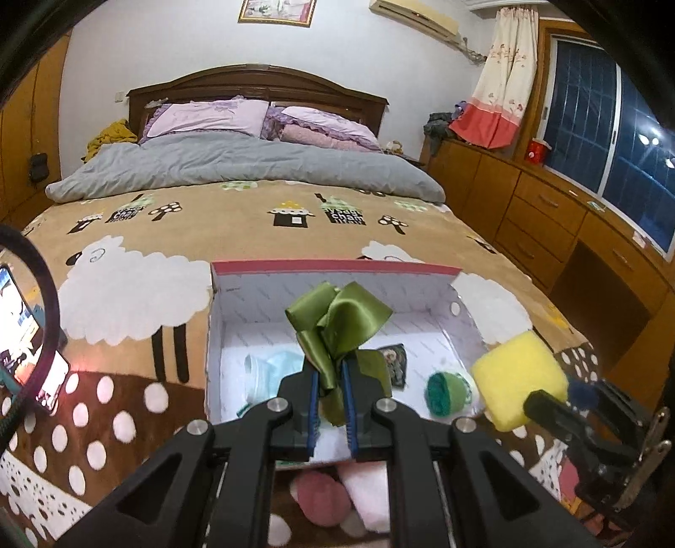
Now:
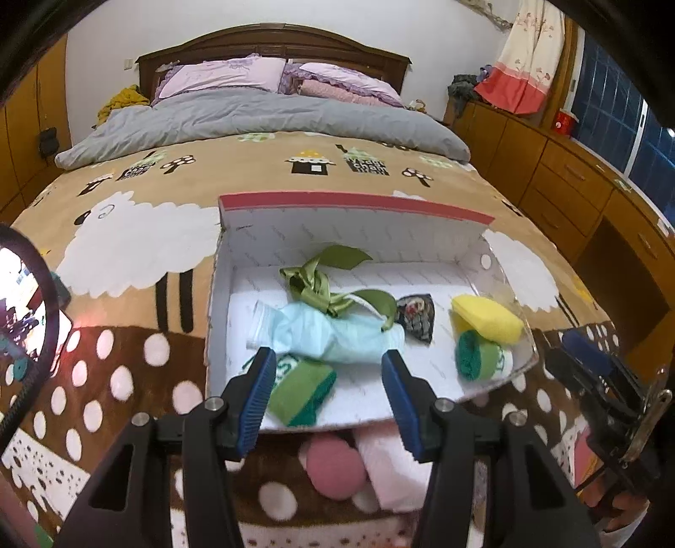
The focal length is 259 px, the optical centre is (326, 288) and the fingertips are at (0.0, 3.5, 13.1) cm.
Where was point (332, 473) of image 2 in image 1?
[321, 504]
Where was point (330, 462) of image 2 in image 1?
[318, 494]
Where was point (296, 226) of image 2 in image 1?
[279, 288]
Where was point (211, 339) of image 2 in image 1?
[209, 391]
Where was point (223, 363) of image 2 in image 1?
[219, 410]
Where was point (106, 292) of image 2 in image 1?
[104, 339]
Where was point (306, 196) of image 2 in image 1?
[288, 262]
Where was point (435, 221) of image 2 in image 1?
[405, 277]
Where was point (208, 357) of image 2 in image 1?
[208, 407]
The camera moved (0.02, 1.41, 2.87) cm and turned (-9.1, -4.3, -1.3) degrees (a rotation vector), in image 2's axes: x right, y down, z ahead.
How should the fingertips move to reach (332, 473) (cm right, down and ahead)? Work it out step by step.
Match in image 1: (321, 504)
Lens distortion: too large to triangulate
Depth by eye ≈ 13.3 cm
Right of the camera ≈ 0.4 cm
Down from the camera ≈ 11.8 cm
From the fingertips = (right, down, depth) - fingertips = (0.4, 11.8, 13.3) - (0.0, 3.5, 13.1) = (0.4, 8.3, 0.2) cm
Would the fingertips close on that exact spot? no
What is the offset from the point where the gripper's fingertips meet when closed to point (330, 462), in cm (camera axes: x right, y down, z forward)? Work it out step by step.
Match in image 1: (318, 494)
Lens distortion: too large to triangulate
Depth by eye ≈ 13.7 cm
Right of the camera ≈ 0.3 cm
Down from the camera ≈ 11.0 cm
From the fingertips = (right, down, depth) - fingertips = (0.3, 11.0, 13.7) - (0.0, 3.5, 13.1) = (0.3, 7.5, 0.6) cm
Would the fingertips close on that exact spot? no
